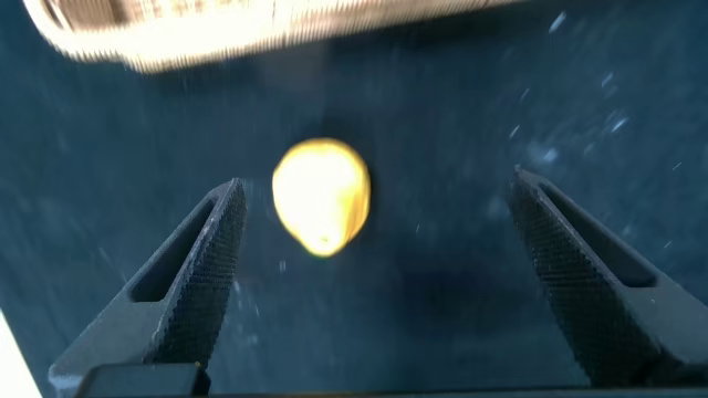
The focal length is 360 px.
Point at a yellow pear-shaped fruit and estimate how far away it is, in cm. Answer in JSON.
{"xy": [321, 176], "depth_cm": 22.0}
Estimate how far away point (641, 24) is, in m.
0.252
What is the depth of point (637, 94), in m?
0.264
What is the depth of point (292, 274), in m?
0.297
